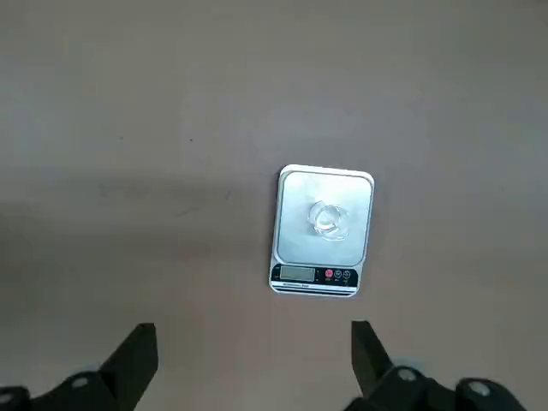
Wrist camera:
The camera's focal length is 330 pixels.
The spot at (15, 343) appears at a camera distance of 0.525 metres.
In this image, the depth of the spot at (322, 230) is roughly 0.502 metres.
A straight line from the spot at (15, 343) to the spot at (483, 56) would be 0.865 metres long.
